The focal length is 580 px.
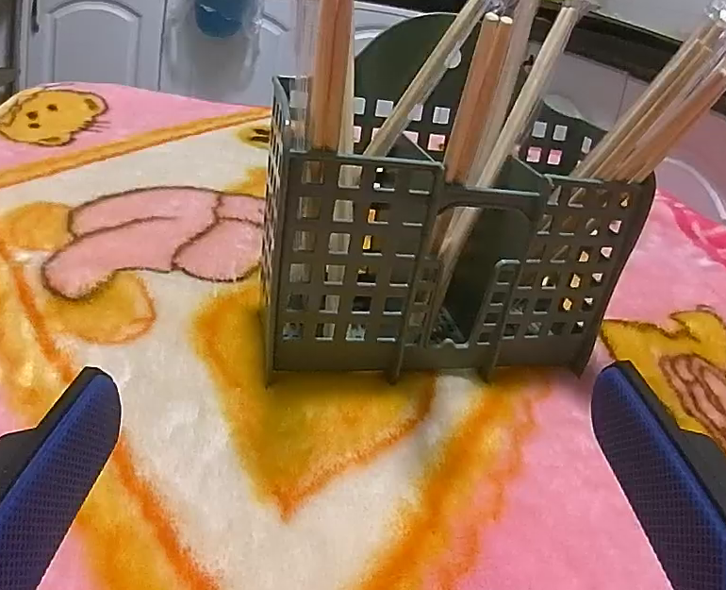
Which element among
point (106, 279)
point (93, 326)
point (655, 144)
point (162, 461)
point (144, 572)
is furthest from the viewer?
point (106, 279)

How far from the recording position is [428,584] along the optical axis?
179 millimetres

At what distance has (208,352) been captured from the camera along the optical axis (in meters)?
0.267

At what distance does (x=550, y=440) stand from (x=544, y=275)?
7.7 cm

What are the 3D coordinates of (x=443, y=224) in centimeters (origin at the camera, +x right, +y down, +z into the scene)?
(3.4, -2.9, 24.1)

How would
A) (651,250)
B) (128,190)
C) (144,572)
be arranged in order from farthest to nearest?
(651,250), (128,190), (144,572)

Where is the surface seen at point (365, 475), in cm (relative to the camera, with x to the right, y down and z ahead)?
(0.1, 7.0, 22.0)

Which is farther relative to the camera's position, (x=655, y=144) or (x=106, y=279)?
(x=106, y=279)

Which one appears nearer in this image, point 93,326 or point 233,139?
point 93,326

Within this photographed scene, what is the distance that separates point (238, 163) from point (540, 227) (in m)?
0.316

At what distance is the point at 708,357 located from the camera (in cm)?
33.0

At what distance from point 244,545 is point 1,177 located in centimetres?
36.1

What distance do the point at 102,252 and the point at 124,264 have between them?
0.068 ft

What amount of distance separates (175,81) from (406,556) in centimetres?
153.5

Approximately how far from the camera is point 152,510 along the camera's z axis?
0.606 feet

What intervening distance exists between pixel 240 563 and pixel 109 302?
163mm

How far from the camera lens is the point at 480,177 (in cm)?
23.4

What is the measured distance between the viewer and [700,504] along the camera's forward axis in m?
0.072

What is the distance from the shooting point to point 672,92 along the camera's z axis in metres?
0.215

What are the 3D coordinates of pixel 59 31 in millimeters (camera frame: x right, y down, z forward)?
(-836, -699, 1318)

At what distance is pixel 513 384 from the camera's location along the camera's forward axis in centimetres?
28.5

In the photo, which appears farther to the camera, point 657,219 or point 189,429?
point 657,219

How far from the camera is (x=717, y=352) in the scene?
0.337 meters
